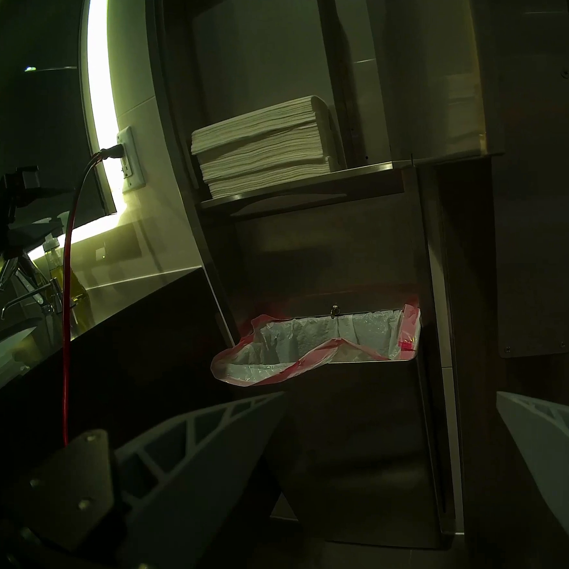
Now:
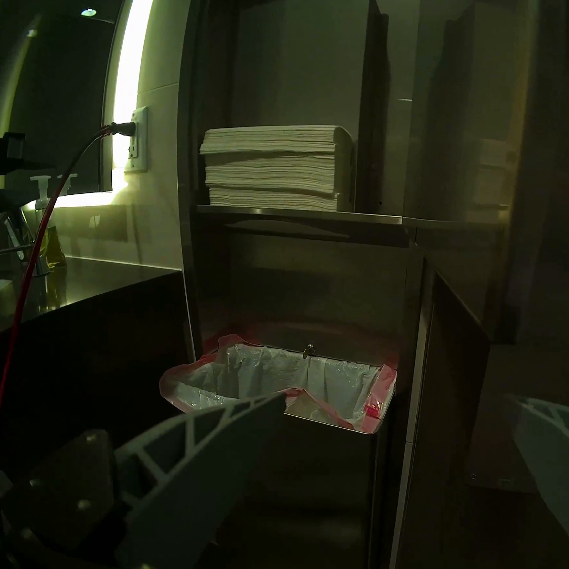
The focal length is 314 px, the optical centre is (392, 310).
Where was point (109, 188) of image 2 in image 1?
[113, 210]
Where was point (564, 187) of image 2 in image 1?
[521, 85]
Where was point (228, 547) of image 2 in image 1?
[304, 513]
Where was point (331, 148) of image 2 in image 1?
[312, 116]
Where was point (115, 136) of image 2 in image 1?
[107, 161]
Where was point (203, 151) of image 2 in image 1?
[194, 151]
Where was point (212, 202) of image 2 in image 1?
[215, 196]
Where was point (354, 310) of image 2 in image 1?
[367, 263]
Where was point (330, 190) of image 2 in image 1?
[320, 154]
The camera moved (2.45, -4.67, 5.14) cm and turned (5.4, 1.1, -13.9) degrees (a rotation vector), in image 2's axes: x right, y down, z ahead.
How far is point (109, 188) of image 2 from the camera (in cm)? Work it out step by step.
In image 1: (113, 210)
Lens distortion: too large to triangulate
Estimated depth: about 48.4 cm
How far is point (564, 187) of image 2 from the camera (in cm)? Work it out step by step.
In image 1: (521, 85)
Lens distortion: too large to triangulate
Estimated depth: about 17.7 cm
